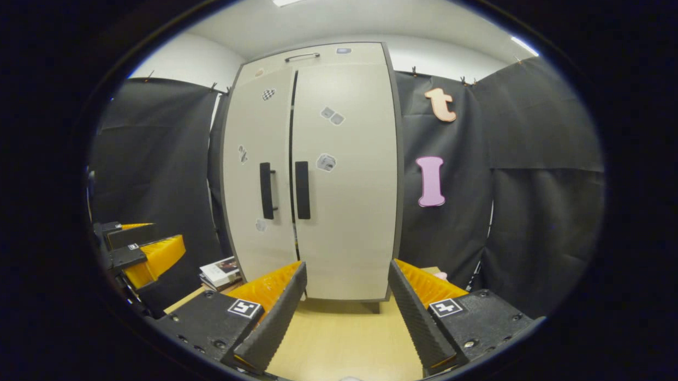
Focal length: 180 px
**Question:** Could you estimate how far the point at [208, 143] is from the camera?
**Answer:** 34.6 in.

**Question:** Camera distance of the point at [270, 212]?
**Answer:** 15.9 in.

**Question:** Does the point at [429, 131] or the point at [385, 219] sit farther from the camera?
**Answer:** The point at [429, 131].

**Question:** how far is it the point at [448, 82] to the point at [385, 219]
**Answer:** 45.4 in.

